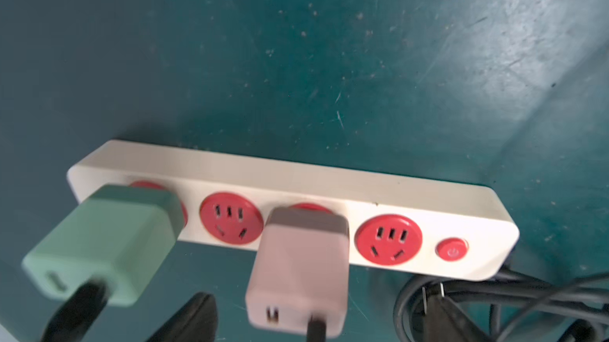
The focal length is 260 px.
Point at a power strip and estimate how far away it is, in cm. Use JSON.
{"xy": [316, 186], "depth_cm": 14.3}
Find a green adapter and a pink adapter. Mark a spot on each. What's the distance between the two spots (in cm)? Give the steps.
Green adapter: at (101, 247), depth ≈ 10.5 cm
Pink adapter: at (300, 270), depth ≈ 11.4 cm
Gap across the image ≈ 8.0 cm
Depth gap = 11.4 - 10.5 = 0.9 cm
Distance = √(gap across the image² + depth gap²) = √(8.0² + 0.9²) = 8.1 cm
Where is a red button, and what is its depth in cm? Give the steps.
Pixel: (453, 249)
Edges: (439, 256), (466, 242)
Span in the image = √((466 - 439)² + (256 - 242)²) = 30 px
Physical span ≈ 1.6 cm
Distance from the camera = focal length · physical span / span in the image = 260 · 1.6 / 30 = 13.9 cm
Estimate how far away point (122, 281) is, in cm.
10.4
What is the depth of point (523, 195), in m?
0.16
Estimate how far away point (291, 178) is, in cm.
14.6
